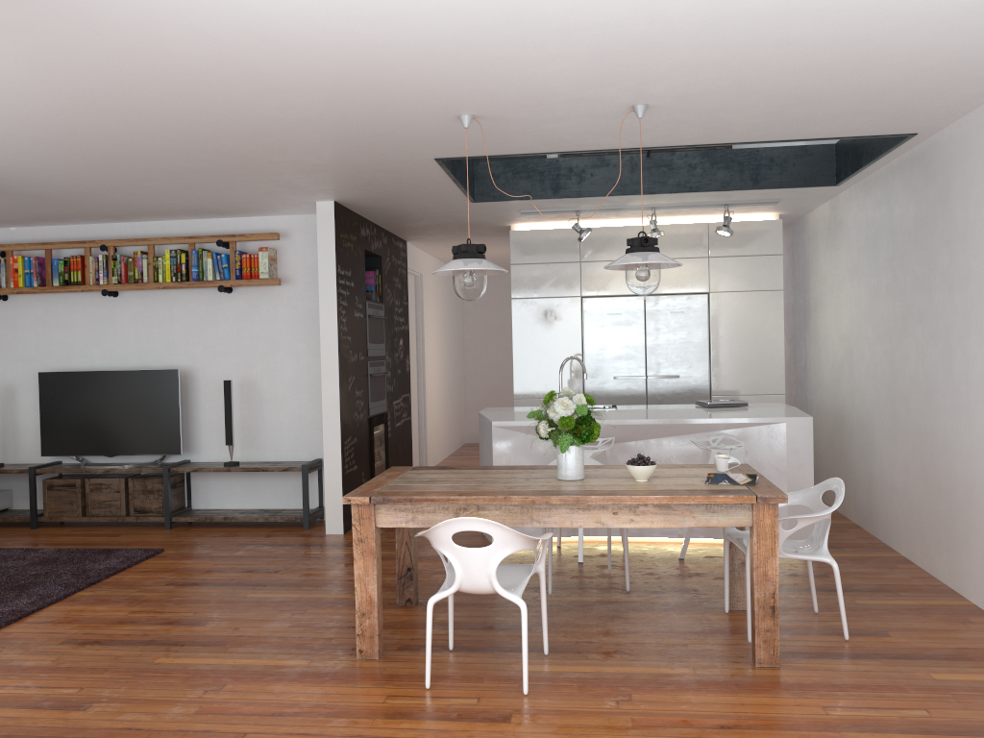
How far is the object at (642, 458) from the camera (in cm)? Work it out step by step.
Edges: (625, 462), (656, 462)
Actual size: about 14.1 cm
Apparent size = 656 - 625 = 31 px
Focal length: about 850 px
Depth = focal length * actual size / apparent size = 850 * 14.1 / 31 = 386.6 cm
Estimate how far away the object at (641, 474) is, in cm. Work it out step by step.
Edges: (625, 465), (656, 465)
Actual size: about 14.5 cm
Apparent size = 656 - 625 = 31 px
Depth = focal length * actual size / apparent size = 850 * 14.5 / 31 = 397.6 cm
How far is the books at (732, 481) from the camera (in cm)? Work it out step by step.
Edges: (706, 478), (757, 480)
Actual size: about 23.5 cm
Apparent size = sqrt((757 - 706)^2 + (480 - 478)^2) = 51 px
Depth = focal length * actual size / apparent size = 850 * 23.5 / 51 = 391.7 cm
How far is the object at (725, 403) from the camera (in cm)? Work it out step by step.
Edges: (695, 403), (748, 403)
Actual size: about 39.1 cm
Apparent size = 748 - 695 = 53 px
Depth = focal length * actual size / apparent size = 850 * 39.1 / 53 = 627.1 cm
